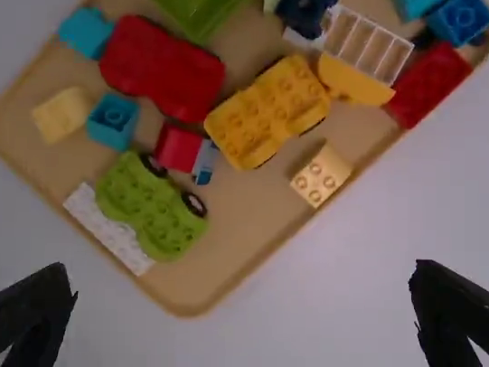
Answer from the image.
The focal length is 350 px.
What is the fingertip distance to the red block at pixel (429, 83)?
About 9.8 in from the red block at pixel (429, 83).

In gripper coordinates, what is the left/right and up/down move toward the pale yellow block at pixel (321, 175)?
To center the pale yellow block at pixel (321, 175) on the tool axis, the gripper moves 2.6 in right and 2.9 in down.

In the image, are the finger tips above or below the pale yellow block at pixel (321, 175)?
In the image, the finger tips are below the pale yellow block at pixel (321, 175).

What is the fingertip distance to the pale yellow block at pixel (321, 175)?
About 8.2 in from the pale yellow block at pixel (321, 175).

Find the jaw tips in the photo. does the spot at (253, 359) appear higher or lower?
In the photo, the spot at (253, 359) appears lower than the jaw tips.

